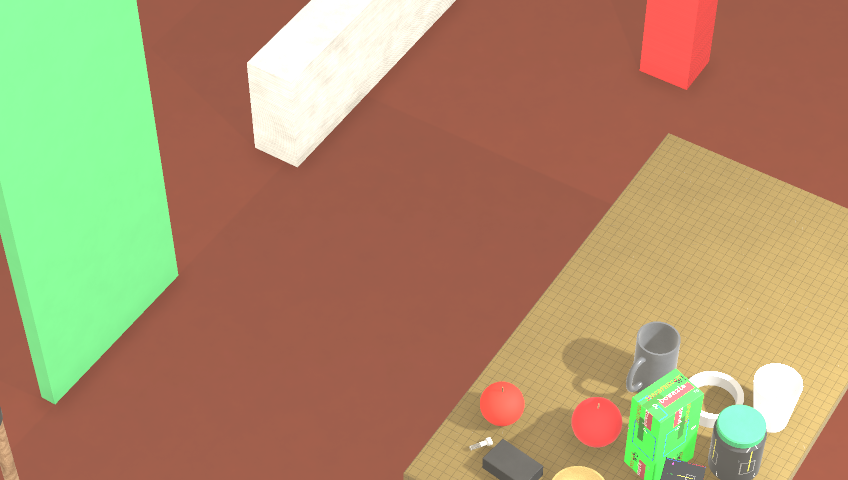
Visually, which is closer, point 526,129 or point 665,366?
point 665,366

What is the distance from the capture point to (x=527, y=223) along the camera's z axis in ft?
14.929

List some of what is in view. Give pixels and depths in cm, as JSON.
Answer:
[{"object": "box", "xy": [663, 424], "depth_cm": 283.1}, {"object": "jar", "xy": [737, 443], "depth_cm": 287.0}]

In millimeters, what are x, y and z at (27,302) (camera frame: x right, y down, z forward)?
(-821, 129, 3936)

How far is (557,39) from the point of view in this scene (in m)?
4.989

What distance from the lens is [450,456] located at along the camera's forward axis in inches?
117.54

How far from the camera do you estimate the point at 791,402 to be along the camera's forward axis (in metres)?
2.944

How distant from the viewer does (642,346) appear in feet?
9.813

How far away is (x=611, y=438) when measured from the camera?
295.9 cm

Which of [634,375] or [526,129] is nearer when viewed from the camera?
[634,375]

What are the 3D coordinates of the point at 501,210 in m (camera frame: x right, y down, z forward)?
(0.187, -0.071, 4.579)

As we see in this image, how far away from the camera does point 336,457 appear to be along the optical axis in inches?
161.18

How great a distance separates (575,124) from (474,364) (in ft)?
2.663

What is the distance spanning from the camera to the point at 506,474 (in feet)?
9.614

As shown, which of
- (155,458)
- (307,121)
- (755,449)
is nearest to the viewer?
(755,449)

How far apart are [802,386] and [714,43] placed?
2159 millimetres

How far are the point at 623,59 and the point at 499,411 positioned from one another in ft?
6.985

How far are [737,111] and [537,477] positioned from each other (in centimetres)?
207.8
